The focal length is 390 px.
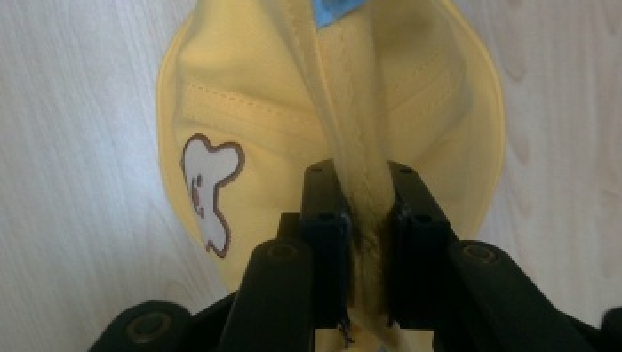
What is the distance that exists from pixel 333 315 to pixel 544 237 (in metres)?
0.229

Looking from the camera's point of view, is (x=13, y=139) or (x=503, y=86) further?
(x=503, y=86)

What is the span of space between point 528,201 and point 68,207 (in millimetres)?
274

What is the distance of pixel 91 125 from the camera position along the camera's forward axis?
20.3cm

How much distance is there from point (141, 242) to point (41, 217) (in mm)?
52

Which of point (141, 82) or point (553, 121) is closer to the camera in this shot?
point (141, 82)

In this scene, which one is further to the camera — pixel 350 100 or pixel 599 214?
pixel 599 214

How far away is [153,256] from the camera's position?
0.222 metres

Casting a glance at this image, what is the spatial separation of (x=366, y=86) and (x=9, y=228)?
0.218 meters

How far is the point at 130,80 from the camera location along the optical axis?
20.1 centimetres

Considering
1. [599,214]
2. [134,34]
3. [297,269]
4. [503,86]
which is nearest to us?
[297,269]

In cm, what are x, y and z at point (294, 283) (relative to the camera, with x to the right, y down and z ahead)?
(-0.3, 1.8, 6.4)

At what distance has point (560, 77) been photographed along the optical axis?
0.230 meters

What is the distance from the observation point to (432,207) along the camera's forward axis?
0.269 feet

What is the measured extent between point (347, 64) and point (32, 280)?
0.224 metres

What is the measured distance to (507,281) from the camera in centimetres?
6.3

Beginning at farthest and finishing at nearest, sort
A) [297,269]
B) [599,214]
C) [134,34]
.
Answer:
[599,214], [134,34], [297,269]

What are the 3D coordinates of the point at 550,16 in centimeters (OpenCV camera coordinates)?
(14.0, -9.3, 22.1)

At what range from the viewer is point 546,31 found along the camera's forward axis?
223mm

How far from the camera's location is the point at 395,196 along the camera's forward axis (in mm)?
90

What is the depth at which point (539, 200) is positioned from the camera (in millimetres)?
247

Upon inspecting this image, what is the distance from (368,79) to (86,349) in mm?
238

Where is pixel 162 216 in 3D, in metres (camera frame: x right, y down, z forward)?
(-0.083, 0.022, 0.217)
